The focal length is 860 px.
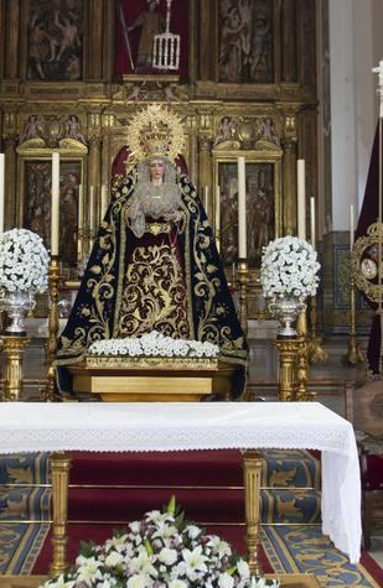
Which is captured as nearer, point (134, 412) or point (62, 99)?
point (134, 412)

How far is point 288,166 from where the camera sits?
48.7ft

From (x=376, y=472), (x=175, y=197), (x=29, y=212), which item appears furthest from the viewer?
(x=29, y=212)

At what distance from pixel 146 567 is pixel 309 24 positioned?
12845mm

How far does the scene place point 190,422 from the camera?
4490 mm

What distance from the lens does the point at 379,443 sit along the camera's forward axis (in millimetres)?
7241

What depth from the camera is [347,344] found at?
44.1 feet

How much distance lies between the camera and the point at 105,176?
14722 mm

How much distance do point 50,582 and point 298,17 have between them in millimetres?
12947

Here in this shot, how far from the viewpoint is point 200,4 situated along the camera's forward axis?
15.0m

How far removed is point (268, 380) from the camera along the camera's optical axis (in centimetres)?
949

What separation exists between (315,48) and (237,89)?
1601 millimetres

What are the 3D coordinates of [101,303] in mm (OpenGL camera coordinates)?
(-777, -82, -7362)

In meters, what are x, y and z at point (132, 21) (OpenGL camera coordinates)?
(-1.06, 4.89, -15.04)

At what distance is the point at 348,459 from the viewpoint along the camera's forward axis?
15.2 ft

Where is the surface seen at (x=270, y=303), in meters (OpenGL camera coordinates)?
(0.60, -0.07, -6.60)

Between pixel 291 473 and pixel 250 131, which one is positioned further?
pixel 250 131

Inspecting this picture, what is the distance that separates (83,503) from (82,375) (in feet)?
3.85

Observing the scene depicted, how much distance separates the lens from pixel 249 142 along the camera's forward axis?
1492cm

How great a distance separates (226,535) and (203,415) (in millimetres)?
1327

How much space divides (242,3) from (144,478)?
444 inches

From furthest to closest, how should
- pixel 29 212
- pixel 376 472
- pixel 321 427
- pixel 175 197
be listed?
pixel 29 212
pixel 175 197
pixel 376 472
pixel 321 427

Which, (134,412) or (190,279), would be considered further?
(190,279)
